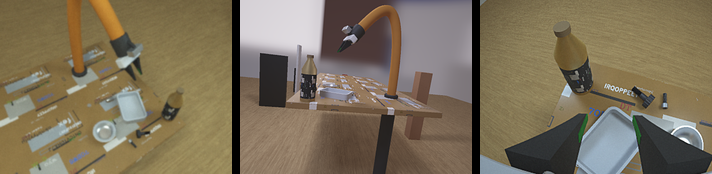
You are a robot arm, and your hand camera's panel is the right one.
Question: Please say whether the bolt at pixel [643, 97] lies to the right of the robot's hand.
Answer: Yes

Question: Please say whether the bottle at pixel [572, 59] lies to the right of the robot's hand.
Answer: No

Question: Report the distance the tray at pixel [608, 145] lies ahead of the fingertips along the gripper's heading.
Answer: Approximately 18.2 centimetres

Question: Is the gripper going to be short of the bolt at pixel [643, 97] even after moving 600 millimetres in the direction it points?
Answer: No

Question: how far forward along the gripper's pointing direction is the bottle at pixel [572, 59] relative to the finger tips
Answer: Approximately 15.4 centimetres

